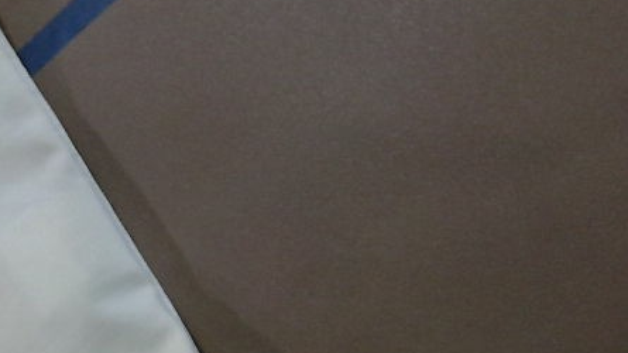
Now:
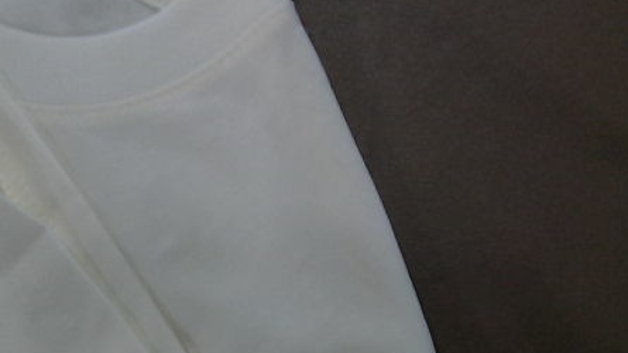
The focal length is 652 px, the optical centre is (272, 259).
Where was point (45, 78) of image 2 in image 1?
out of view
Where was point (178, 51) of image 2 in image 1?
out of view
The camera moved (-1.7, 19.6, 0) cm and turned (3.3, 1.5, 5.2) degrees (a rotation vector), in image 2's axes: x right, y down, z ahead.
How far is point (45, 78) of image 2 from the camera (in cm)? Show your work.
In image 1: out of view, so can't triangulate
Depth ≈ 19.0 cm
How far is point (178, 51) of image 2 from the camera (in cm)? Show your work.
In image 1: out of view, so can't triangulate
Depth ≈ 17.9 cm
